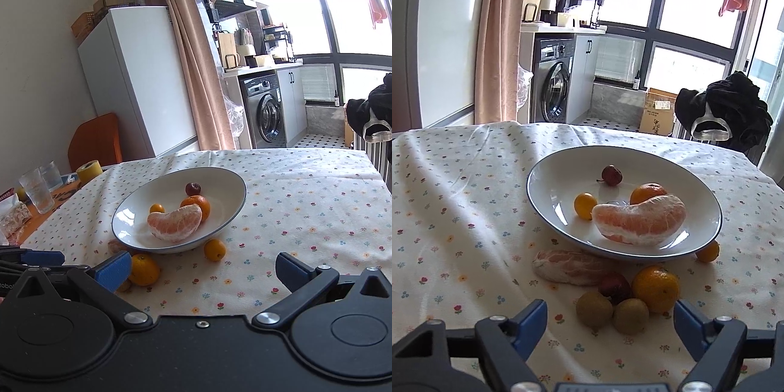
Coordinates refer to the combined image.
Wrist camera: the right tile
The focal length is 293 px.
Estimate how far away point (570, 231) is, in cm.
27.6
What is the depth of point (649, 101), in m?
2.28
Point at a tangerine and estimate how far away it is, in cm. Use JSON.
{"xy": [655, 288], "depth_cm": 21.3}
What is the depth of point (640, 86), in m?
2.57
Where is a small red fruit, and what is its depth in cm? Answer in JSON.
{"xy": [612, 175], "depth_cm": 34.4}
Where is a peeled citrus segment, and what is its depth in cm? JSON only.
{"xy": [639, 219], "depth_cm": 26.9}
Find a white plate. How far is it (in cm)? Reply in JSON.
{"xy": [545, 162], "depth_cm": 31.5}
